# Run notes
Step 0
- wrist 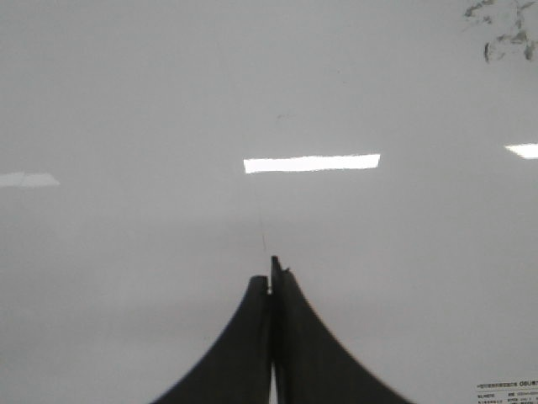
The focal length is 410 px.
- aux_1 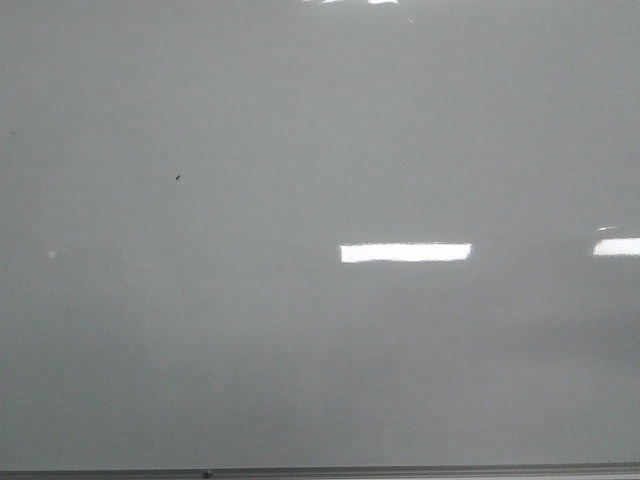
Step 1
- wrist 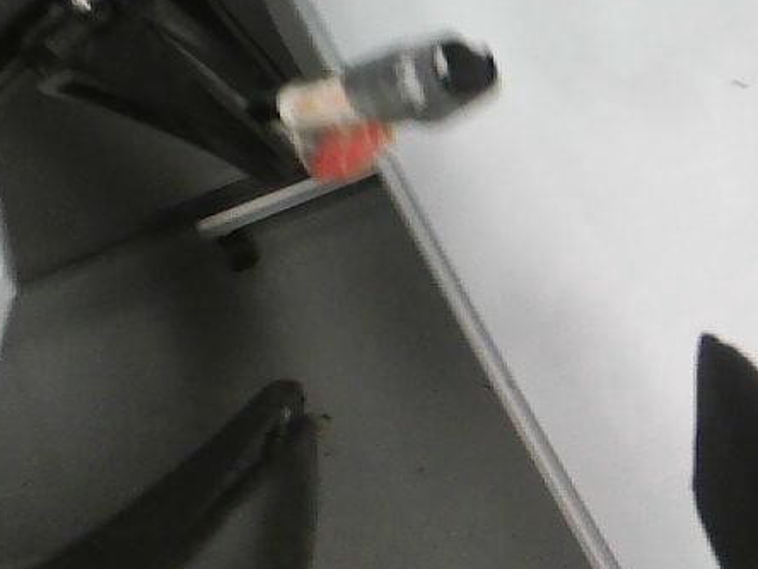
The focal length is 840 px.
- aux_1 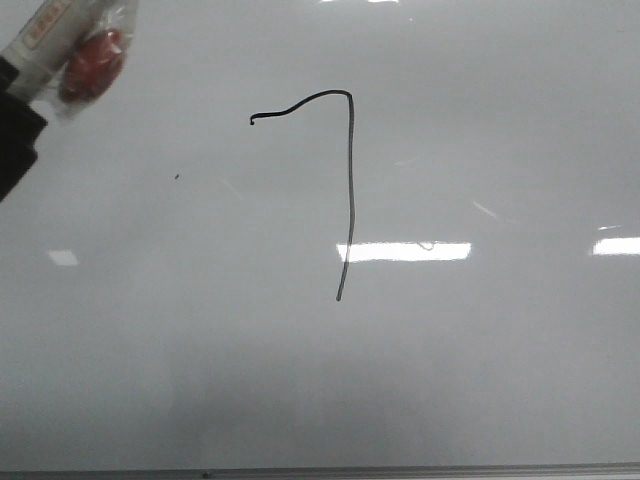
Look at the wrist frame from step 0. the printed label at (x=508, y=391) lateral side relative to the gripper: right
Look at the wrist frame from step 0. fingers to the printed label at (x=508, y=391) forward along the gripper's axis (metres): 0.13
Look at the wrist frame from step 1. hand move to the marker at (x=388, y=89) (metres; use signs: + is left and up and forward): +0.03, +0.03, +0.10
